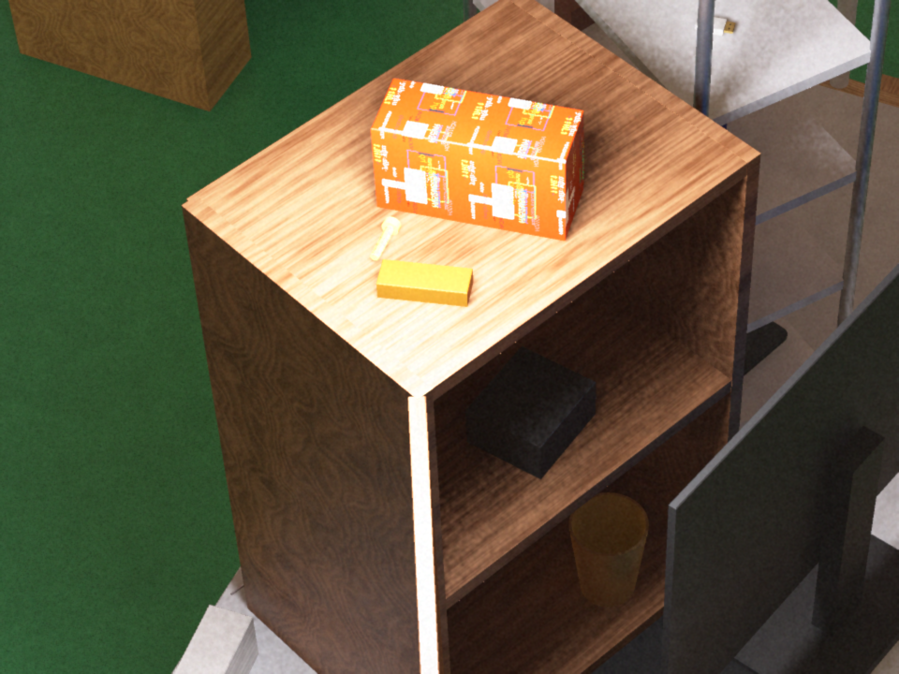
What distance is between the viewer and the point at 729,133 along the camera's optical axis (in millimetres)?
2255

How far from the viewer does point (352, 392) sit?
7.072 feet

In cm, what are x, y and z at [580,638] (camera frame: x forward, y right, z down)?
(261.2, 13.5, 31.2)

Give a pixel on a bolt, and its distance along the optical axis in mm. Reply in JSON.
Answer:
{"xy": [389, 230], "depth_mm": 2176}

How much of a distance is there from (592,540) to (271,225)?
61.9cm

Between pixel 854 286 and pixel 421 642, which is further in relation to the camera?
pixel 854 286

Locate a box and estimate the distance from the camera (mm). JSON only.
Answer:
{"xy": [478, 158], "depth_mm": 2129}

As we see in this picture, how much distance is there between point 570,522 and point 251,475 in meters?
0.346

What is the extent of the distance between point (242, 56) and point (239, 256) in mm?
2321

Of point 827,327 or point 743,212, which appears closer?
point 743,212

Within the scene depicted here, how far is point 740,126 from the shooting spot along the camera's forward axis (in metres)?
2.640

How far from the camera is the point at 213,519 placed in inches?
150.15

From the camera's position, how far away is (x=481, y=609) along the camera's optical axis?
2.641m

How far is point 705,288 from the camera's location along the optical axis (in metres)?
2.397

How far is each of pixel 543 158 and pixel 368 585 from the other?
19.22 inches

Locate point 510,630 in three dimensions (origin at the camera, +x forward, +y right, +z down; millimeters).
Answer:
(2622, 64, 304)

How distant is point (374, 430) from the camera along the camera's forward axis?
2.164m

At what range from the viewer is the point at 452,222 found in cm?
219.5

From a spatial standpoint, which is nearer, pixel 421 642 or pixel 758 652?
pixel 421 642
